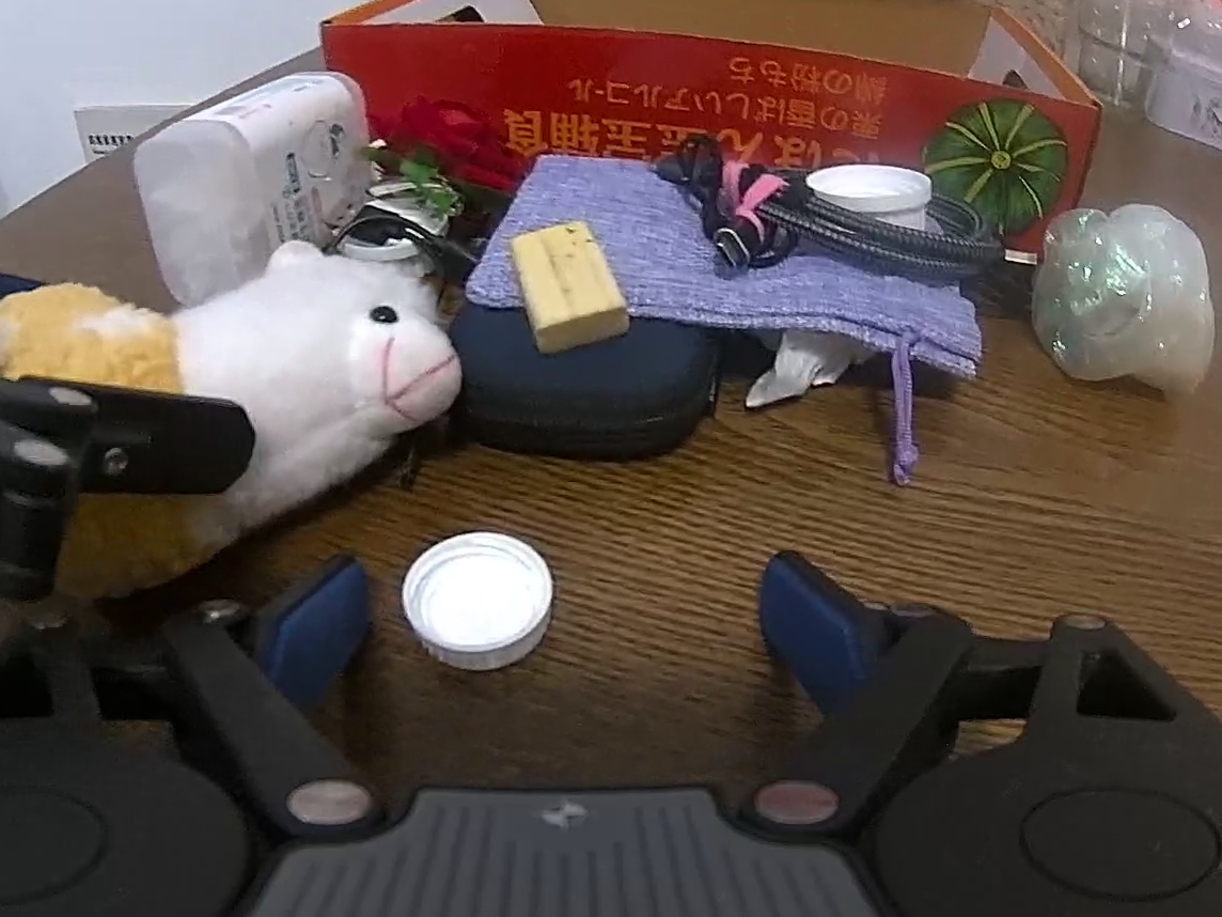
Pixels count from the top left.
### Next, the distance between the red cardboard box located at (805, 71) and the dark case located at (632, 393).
roughly 16.2 cm

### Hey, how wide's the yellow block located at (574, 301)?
I'd say 2.2 cm.

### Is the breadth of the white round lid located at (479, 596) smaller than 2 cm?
No

